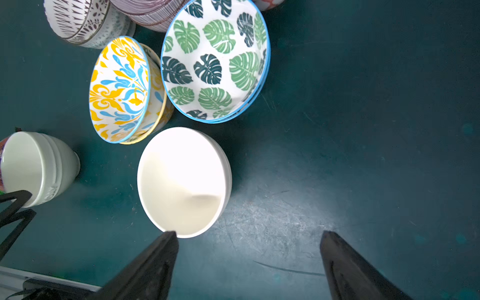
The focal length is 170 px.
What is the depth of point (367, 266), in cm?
6.7
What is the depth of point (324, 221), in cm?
20.6
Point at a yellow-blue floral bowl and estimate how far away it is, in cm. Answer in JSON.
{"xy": [119, 88], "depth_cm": 25.3}
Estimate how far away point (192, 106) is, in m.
0.201
